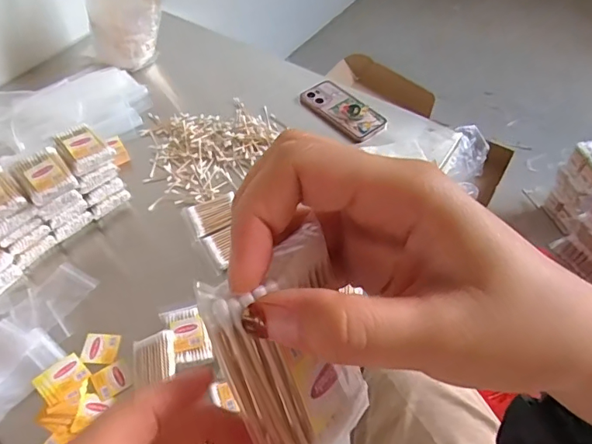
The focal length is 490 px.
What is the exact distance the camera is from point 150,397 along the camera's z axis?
145 millimetres

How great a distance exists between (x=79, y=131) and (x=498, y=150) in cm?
105.8

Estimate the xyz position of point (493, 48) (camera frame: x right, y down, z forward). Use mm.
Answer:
(746, -656, 1832)

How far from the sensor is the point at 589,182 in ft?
3.829

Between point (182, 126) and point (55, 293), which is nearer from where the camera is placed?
point (55, 293)

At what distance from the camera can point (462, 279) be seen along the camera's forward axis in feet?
0.484

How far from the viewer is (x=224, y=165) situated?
0.804m

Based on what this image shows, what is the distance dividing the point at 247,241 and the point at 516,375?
92 mm

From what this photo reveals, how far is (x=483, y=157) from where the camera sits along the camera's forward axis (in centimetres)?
126.5

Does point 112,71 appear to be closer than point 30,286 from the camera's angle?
No

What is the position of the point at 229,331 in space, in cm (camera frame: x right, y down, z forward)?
(-2.1, 3.4, 15.4)

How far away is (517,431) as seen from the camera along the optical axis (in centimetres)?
23.9

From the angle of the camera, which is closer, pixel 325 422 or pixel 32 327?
pixel 325 422

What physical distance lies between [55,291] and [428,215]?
2.077ft

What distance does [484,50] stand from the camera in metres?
1.836

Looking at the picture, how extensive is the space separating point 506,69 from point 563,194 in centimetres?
75.2

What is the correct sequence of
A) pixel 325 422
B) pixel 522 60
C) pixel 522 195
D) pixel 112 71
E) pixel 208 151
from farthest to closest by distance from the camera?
pixel 522 60 > pixel 522 195 > pixel 112 71 > pixel 208 151 > pixel 325 422

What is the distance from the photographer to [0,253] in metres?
0.645

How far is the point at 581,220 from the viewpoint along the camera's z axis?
1.148 meters

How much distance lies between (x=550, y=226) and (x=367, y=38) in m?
1.071

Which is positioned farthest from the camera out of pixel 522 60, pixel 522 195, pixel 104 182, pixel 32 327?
pixel 522 60

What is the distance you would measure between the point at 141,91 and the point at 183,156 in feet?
0.585

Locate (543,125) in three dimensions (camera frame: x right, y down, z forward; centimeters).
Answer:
(89.5, -34.9, 174.7)
